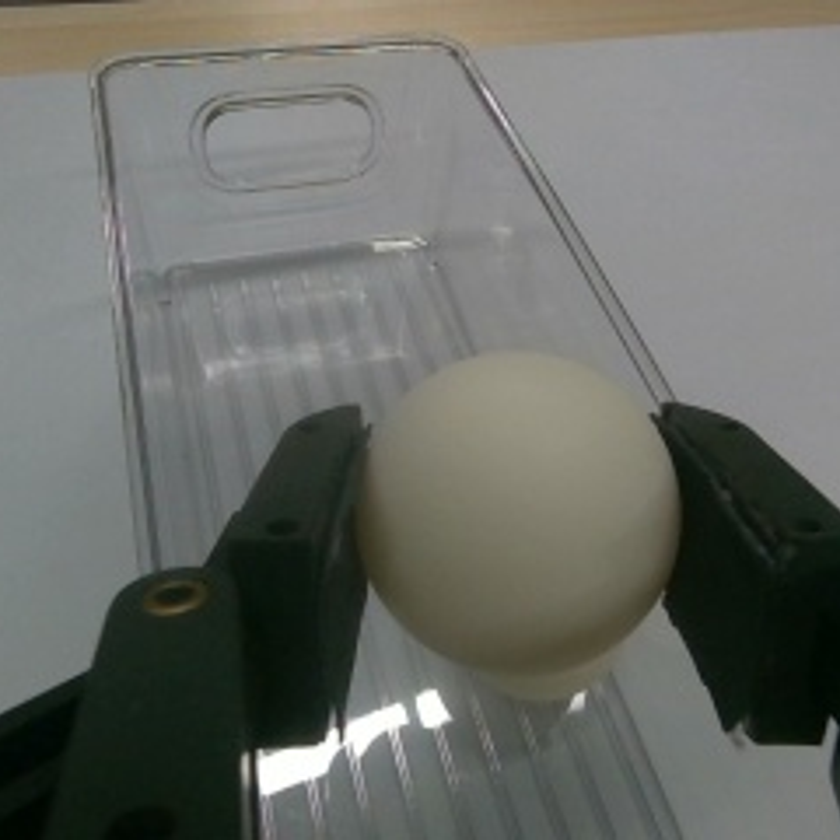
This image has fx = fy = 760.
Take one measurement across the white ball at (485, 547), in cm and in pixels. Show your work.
Real size ≈ 3.5 cm
Opposite edges: (410, 631), (624, 396)
Size in the image = √((624 - 410)² + (631 - 396)²) = 318 px
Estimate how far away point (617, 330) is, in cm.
15.9
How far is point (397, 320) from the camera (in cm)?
25.1
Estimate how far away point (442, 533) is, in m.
0.075
